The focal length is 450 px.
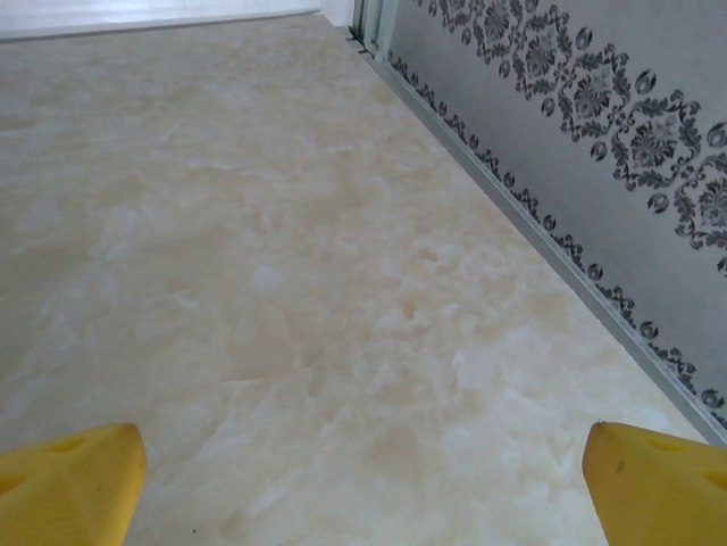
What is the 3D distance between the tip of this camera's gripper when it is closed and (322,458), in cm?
13.9

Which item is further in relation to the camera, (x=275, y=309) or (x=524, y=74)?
(x=524, y=74)

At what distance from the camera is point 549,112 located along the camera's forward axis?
363mm

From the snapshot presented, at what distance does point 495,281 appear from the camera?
303 millimetres

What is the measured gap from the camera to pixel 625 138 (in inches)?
12.29

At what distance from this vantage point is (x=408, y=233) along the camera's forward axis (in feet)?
1.04

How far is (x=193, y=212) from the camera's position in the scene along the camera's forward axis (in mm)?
304

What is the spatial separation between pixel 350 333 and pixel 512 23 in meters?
0.30

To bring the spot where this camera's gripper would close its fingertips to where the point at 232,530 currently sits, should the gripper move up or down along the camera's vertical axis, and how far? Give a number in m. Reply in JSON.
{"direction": "down", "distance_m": 0.076}

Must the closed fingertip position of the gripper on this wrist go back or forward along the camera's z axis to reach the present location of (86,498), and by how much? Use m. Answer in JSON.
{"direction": "back", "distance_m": 0.018}

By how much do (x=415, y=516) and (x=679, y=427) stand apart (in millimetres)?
167

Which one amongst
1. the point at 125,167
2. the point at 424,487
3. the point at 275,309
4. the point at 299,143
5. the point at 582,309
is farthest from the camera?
the point at 299,143

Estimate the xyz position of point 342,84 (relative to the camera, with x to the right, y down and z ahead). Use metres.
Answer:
(-0.020, -0.183, 0.423)

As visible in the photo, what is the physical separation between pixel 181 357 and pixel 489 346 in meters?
0.18

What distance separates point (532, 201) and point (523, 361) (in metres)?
0.19

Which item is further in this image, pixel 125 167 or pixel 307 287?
pixel 125 167

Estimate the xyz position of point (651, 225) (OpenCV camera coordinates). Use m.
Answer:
(0.204, -0.037, 0.314)

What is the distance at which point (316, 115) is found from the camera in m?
0.39

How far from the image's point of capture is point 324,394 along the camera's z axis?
0.785ft

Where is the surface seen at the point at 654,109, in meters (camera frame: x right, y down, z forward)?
(0.190, -0.110, 0.289)

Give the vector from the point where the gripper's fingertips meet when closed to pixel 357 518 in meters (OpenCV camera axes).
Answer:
(-0.004, 0.076, 0.112)

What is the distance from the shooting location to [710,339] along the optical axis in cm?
30.0

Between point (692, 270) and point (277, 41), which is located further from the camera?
point (277, 41)

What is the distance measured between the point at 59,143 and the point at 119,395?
0.698 feet

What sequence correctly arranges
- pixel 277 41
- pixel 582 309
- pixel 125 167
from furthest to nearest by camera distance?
pixel 277 41, pixel 125 167, pixel 582 309

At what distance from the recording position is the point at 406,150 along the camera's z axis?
375 millimetres

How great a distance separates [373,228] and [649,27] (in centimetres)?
21.5
